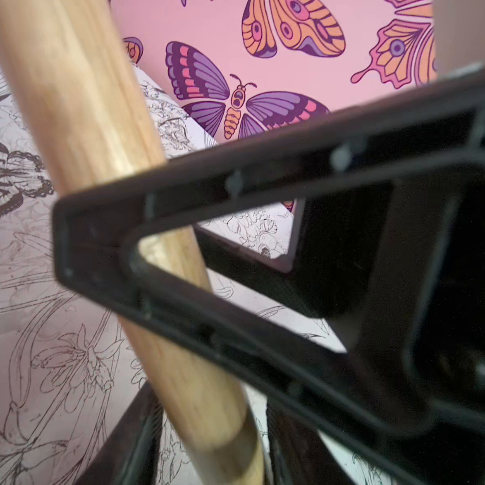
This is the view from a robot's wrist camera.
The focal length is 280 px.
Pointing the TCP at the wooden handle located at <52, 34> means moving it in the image up.
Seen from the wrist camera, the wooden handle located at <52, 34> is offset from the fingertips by 3 centimeters to the left.
